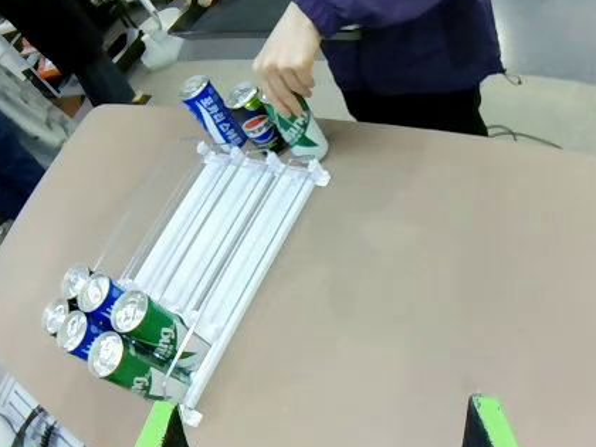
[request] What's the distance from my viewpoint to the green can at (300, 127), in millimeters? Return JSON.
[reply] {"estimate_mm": 682}
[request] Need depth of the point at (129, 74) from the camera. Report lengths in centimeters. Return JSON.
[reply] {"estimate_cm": 315.2}
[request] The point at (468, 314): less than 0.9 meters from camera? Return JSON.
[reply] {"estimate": true}
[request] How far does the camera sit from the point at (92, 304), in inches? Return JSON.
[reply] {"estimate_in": 22.4}
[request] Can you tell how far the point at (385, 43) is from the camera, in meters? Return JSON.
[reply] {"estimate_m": 0.822}
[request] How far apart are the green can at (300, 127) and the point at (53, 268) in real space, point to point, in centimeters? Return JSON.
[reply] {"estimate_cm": 54.2}
